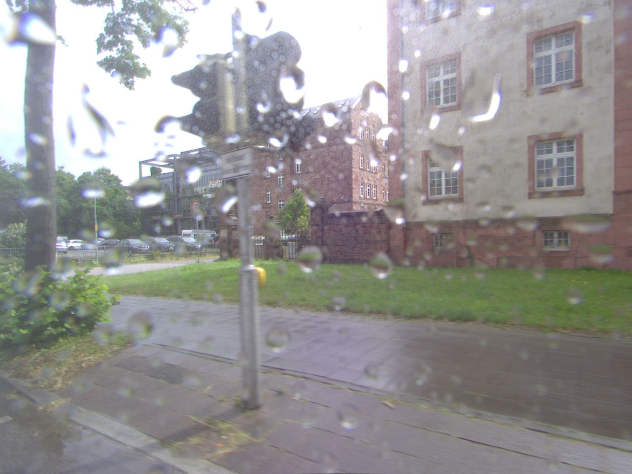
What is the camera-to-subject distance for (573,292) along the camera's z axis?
6.97 metres

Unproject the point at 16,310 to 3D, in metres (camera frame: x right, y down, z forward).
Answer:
(-3.74, 0.88, 5.07)

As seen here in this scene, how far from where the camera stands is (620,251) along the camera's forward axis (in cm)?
1126

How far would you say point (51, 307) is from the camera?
5.42 m

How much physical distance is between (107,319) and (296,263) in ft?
37.2

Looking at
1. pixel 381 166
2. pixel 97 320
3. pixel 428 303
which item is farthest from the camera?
pixel 381 166

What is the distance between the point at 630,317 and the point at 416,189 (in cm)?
1039

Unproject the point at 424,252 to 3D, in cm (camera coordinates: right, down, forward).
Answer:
(422, 60, 1488)

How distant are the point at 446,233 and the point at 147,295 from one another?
10.3 m

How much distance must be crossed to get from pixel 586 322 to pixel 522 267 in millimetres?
8566

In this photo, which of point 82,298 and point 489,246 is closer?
point 82,298

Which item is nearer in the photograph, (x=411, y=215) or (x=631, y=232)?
(x=631, y=232)

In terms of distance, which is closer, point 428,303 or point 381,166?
point 428,303

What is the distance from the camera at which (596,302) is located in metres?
6.02

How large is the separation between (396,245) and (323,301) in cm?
874

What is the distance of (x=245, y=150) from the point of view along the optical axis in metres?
3.30

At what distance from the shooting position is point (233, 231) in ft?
68.8

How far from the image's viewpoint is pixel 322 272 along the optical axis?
11882 millimetres

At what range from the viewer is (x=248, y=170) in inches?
131

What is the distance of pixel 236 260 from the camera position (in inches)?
757

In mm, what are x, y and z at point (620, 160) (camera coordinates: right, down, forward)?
(9259, -2242, 11280)

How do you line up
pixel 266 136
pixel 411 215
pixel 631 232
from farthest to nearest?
pixel 411 215, pixel 631 232, pixel 266 136

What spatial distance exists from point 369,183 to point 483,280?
155ft
